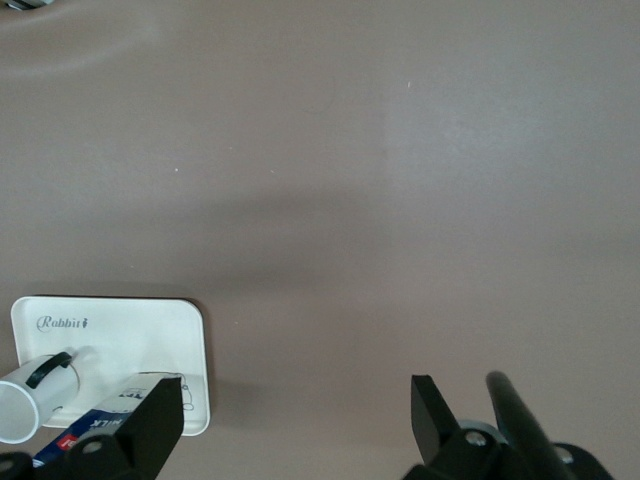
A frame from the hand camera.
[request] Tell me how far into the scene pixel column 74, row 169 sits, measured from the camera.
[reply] That's 0.546 metres.
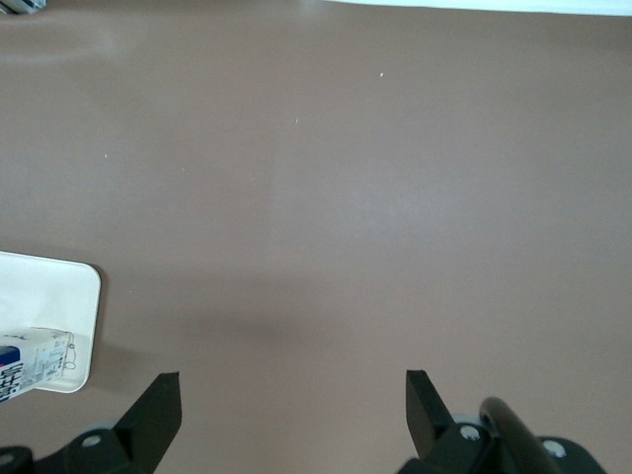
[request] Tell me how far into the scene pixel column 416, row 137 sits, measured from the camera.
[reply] That's 0.615 metres.
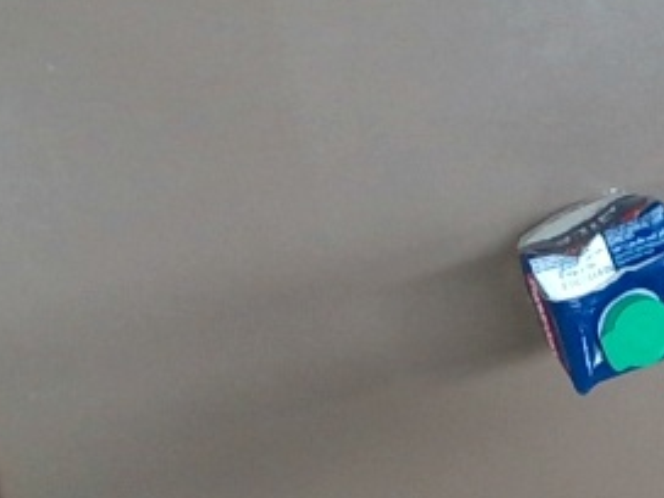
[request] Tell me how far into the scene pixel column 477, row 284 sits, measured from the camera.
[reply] That's 0.607 metres.
